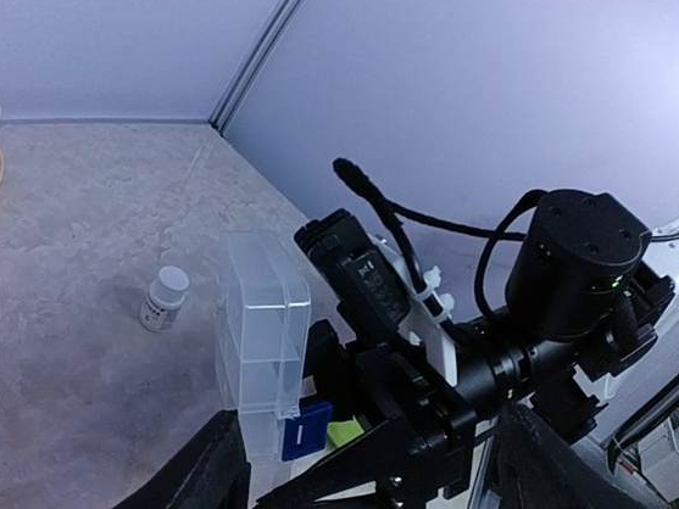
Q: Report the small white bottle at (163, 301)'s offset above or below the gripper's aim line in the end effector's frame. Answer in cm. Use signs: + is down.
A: 12.6
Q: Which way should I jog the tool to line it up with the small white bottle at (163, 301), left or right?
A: left
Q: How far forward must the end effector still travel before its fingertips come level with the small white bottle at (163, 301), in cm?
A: 21.0
